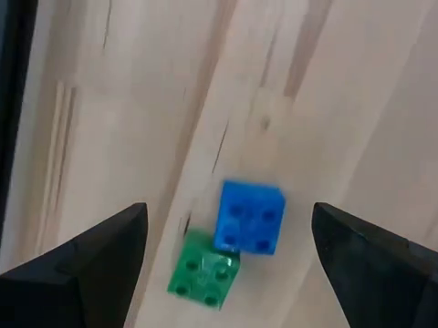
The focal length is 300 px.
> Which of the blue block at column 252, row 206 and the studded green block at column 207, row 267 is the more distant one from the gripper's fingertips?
the studded green block
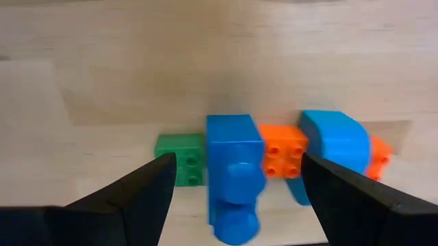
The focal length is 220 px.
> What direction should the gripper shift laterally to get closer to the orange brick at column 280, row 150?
right
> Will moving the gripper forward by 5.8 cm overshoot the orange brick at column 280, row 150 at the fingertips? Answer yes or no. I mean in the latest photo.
yes
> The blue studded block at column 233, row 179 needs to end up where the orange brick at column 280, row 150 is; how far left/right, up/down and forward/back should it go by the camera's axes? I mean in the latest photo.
3.1 cm to the right, 1.1 cm up and 2.9 cm forward
